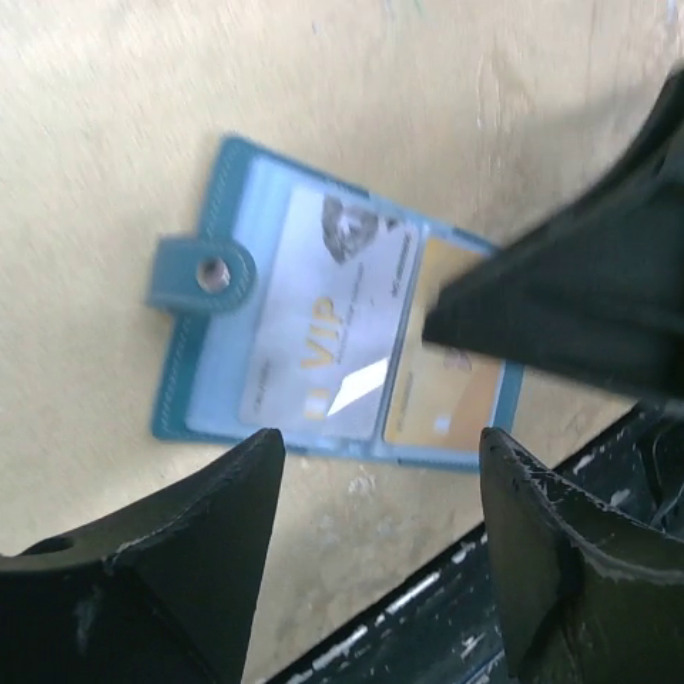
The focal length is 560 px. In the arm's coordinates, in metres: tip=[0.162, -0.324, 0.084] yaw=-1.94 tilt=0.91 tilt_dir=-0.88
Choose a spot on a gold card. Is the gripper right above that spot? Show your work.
Gold card: pixel (446, 392)
Where the gripper would land: (294, 404)
Gap right in the picture ≈ 0.070 m
Gap up in the picture ≈ -0.001 m
Picture right, in the arm's axes = (cos(yaw), sin(yaw)) = (cos(-1.94), sin(-1.94)) = (-0.361, -0.933)
Picture up, in the arm's axes = (-sin(yaw), cos(yaw)) = (0.933, -0.361)
Move = gap right · picture right + gap up · picture up = 0.070 · (-0.361, -0.933) + (-0.001) · (0.933, -0.361) = (-0.026, -0.065) m
Target = tip + move = (0.162, -0.324) + (-0.026, -0.065) = (0.136, -0.389) m
Distance to move = √((-0.026)² + (-0.065)²) = 0.070 m
Lined up (within 0.02 m)? 0.070 ≥ 0.02, so no
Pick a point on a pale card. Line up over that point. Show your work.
Pale card: pixel (321, 321)
Where the gripper would land: (294, 404)
Gap right in the picture ≈ 0.011 m
Gap up in the picture ≈ 0.031 m
Picture right, in the arm's axes = (cos(yaw), sin(yaw)) = (cos(-1.94), sin(-1.94)) = (-0.361, -0.933)
Picture up, in the arm's axes = (-sin(yaw), cos(yaw)) = (0.933, -0.361)
Move = gap right · picture right + gap up · picture up = 0.011 · (-0.361, -0.933) + 0.031 · (0.933, -0.361) = (0.025, -0.021) m
Target = tip + move = (0.162, -0.324) + (0.025, -0.021) = (0.187, -0.345) m
Distance to move = √(0.025² + (-0.021)²) = 0.033 m
Lined up before moving (within 0.02 m)? 0.033 ≥ 0.02, so no
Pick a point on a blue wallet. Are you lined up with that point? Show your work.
Blue wallet: pixel (183, 382)
Where the gripper would land: (294, 404)
Gap right in the picture ≈ -0.038 m
Gap up in the picture ≈ 0.011 m
Picture right, in the arm's axes = (cos(yaw), sin(yaw)) = (cos(-1.94), sin(-1.94)) = (-0.361, -0.933)
Picture up, in the arm's axes = (-sin(yaw), cos(yaw)) = (0.933, -0.361)
Move = gap right · picture right + gap up · picture up = -0.038 · (-0.361, -0.933) + 0.011 · (0.933, -0.361) = (0.024, 0.031) m
Target = tip + move = (0.162, -0.324) + (0.024, 0.031) = (0.186, -0.293) m
Distance to move = √(0.024² + 0.031²) = 0.039 m
Lined up (within 0.02 m)? 0.039 ≥ 0.02, so no
